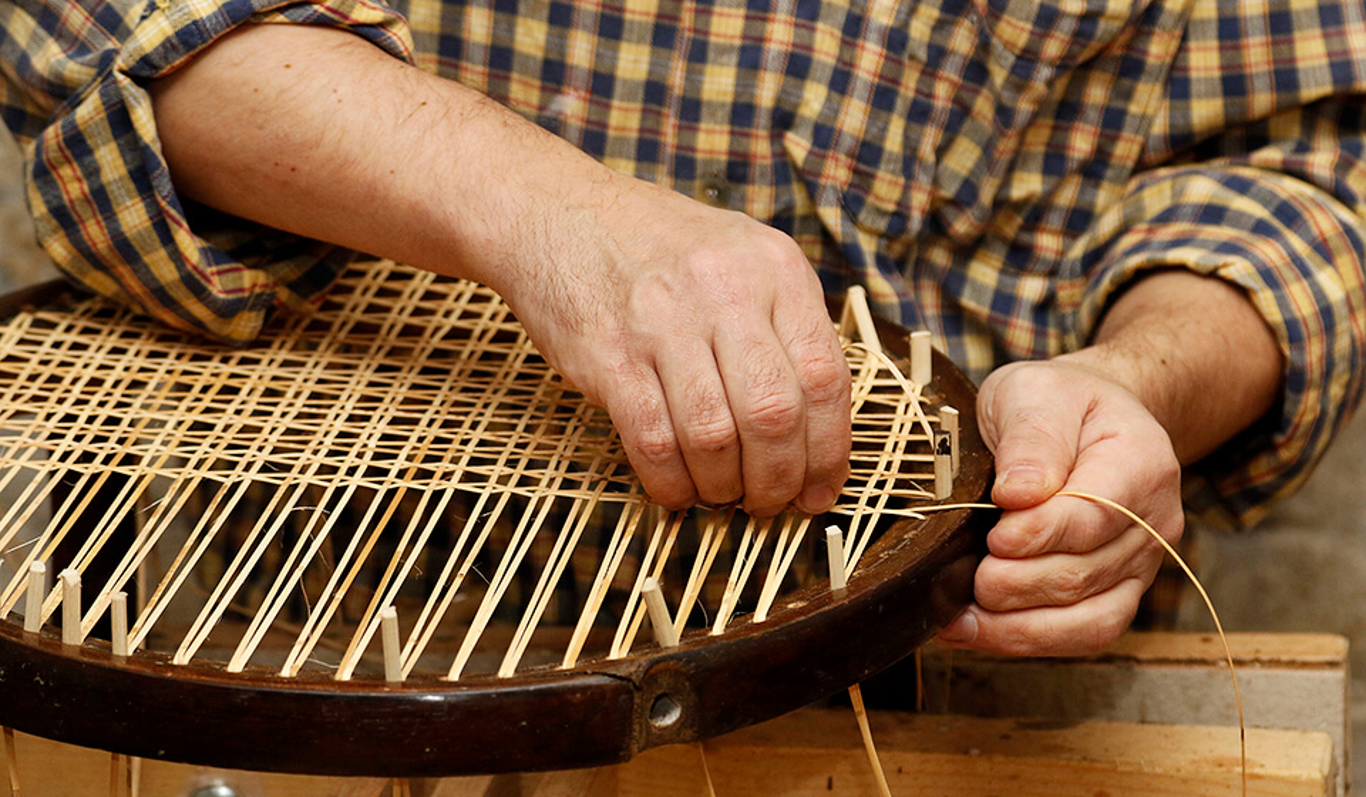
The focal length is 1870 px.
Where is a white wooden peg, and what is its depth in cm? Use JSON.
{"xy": [71, 607], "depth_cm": 74.3}
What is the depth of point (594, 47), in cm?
109.7
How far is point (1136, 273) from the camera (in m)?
1.082
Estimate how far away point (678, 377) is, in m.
0.800
